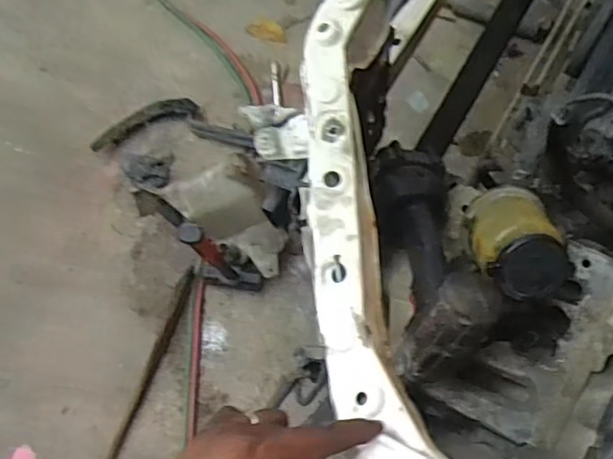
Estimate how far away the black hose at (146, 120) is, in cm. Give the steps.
Opposite edges: (89, 147), (201, 108)
Physical span ≈ 28.3 cm
Apparent span = √((201 - 89)² + (147 - 108)²) = 119 px
Focal length ≈ 580 px
Depth = focal length · physical span / apparent span = 580 · 28.3 / 119 = 137.9 cm
